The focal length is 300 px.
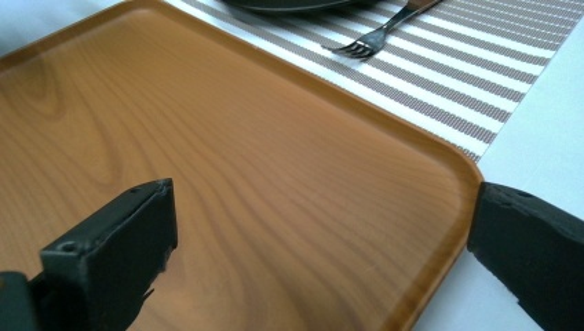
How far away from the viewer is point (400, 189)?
162mm

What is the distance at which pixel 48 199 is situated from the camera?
18.4 cm

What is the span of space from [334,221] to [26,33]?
0.396 m

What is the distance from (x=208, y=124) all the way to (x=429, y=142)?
0.464 ft

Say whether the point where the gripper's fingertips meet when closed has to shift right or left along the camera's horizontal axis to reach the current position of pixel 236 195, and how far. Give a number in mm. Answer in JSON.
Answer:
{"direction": "left", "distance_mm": 40}

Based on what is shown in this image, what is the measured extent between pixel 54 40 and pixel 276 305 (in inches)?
12.99

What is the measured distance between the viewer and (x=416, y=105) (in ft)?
0.667

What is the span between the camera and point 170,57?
263 millimetres

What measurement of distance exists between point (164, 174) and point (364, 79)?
15.6 cm

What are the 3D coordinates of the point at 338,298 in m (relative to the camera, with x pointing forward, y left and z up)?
(0.133, -0.021, -0.059)

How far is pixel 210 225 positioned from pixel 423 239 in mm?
109

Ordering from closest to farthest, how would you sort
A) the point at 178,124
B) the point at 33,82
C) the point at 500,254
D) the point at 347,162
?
1. the point at 500,254
2. the point at 347,162
3. the point at 178,124
4. the point at 33,82

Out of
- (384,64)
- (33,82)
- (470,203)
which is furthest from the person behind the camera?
(33,82)

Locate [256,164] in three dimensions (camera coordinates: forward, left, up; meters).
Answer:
(0.182, 0.021, 0.000)

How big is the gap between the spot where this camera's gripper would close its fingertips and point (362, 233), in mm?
53

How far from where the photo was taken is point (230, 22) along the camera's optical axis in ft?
0.959

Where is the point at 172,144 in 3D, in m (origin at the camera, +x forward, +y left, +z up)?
(0.200, 0.079, 0.014)

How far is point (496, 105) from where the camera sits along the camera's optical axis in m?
0.196

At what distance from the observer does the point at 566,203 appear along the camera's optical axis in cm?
15.2

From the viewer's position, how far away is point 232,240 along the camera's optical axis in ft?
0.508

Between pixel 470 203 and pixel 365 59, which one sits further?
pixel 365 59

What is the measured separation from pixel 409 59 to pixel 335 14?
9.4cm

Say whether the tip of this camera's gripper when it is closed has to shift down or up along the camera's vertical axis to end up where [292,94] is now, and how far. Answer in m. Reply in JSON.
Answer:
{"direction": "up", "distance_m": 0.057}

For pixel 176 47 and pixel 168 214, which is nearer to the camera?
pixel 168 214

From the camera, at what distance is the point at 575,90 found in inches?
7.74

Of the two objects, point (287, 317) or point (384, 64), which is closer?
point (287, 317)

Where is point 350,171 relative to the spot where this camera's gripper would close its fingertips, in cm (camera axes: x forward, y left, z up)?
(5.9, -2.5, 0.3)
